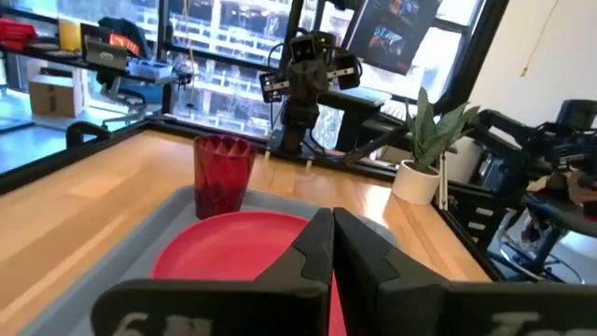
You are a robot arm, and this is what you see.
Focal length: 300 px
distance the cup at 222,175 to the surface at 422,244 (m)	0.37
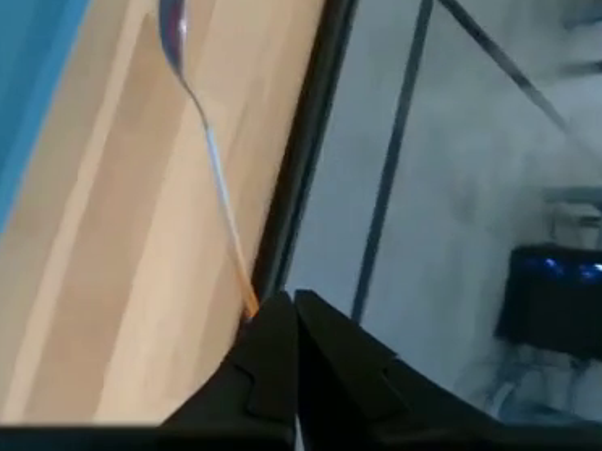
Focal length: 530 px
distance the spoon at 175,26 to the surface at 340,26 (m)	0.27
